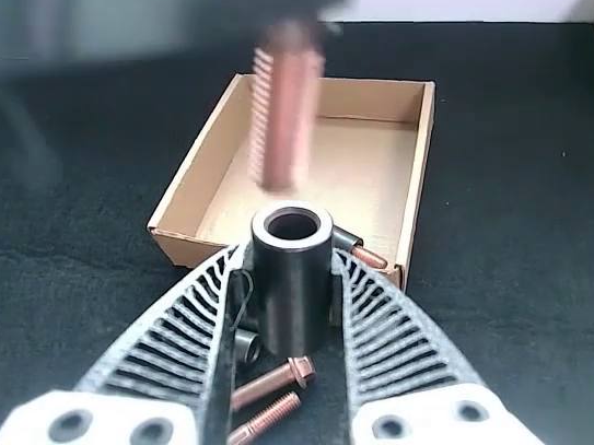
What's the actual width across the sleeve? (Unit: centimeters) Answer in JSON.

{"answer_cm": 1.9}

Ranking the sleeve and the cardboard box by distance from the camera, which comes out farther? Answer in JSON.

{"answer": "cardboard box"}

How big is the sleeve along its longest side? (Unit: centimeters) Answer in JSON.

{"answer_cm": 4.2}

